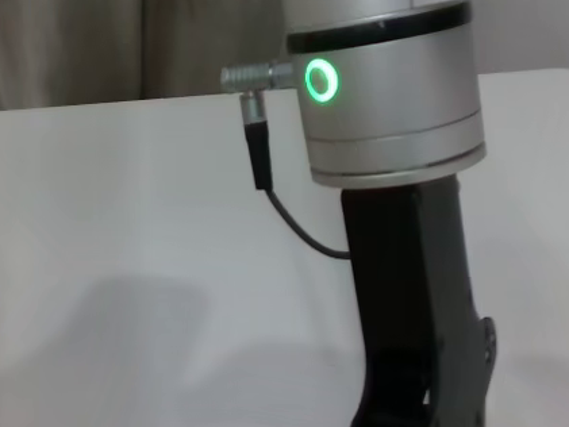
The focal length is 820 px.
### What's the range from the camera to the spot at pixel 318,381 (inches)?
I'd estimate 17.8 in.

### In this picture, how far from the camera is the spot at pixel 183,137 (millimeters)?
It's about 640 mm away.

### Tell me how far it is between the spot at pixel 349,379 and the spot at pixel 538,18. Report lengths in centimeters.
Around 49.9 cm.

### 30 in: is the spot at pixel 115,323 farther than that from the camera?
No.

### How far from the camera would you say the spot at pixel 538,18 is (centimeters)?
Somewhere near 80.8 cm.

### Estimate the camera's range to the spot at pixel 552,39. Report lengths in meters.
Close to 0.789 m.

